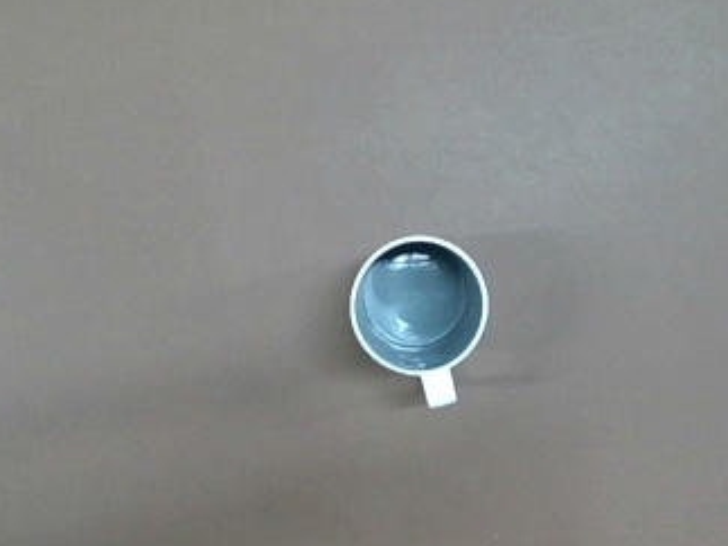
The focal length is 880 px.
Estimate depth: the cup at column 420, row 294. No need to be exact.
about 0.60 m
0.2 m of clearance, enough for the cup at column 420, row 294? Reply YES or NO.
YES
